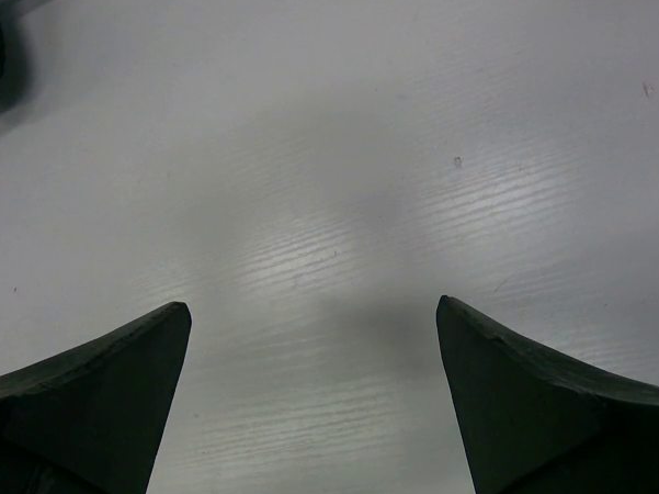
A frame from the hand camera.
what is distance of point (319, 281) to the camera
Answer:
Somewhere near 236 mm.
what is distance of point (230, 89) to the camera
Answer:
Somewhere near 254 mm.
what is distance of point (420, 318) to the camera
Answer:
Somewhere near 223 mm.
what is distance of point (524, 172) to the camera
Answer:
Somewhere near 215 mm.
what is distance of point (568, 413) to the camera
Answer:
Somewhere near 68 mm.
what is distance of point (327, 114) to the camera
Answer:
Somewhere near 240 mm.
